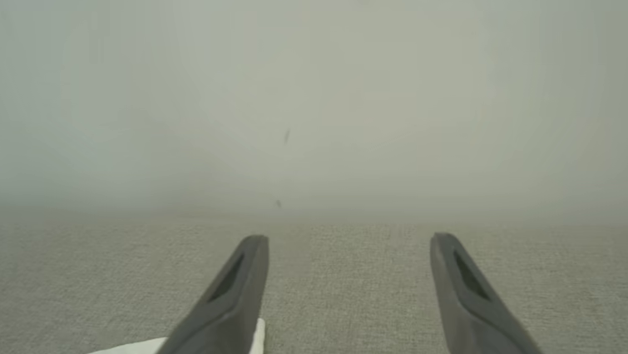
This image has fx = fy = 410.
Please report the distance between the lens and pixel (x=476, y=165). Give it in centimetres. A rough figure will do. 40
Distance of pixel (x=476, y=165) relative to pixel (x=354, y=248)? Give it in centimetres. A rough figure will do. 21
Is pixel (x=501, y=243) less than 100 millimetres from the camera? No.
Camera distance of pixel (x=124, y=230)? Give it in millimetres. 274
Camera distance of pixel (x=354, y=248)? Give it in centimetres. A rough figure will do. 25
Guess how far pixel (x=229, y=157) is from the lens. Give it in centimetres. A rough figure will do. 47
